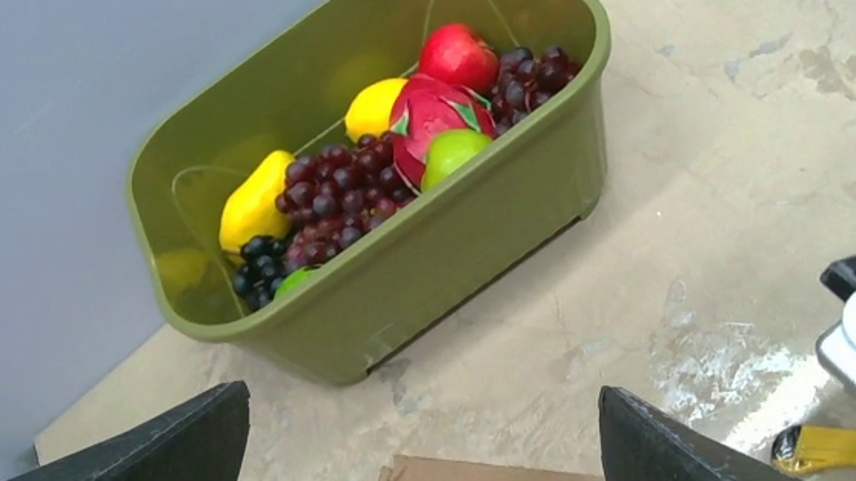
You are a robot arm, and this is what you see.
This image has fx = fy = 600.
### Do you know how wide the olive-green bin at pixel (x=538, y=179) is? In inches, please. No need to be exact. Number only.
15

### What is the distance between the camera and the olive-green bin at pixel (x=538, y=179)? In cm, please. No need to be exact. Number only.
44

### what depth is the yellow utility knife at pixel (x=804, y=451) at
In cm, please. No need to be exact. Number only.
39

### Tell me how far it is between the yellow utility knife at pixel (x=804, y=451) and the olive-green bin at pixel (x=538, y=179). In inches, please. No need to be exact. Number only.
10

